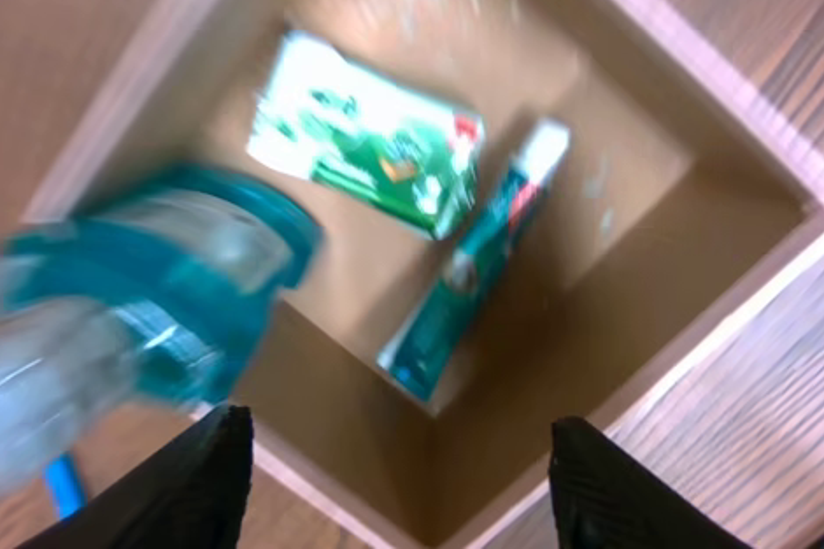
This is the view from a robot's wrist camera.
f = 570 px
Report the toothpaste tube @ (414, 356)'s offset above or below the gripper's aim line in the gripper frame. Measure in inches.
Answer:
Down 4.2 in.
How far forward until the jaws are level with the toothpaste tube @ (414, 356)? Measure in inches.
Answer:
6.2 in.
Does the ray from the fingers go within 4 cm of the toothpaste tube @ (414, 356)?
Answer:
Nope.
